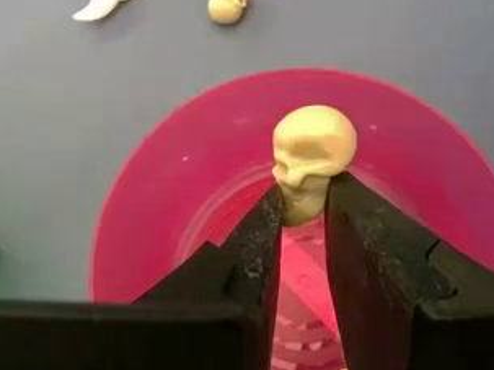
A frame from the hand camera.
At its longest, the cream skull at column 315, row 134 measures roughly 2 centimetres.
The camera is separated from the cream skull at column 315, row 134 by 10 centimetres.
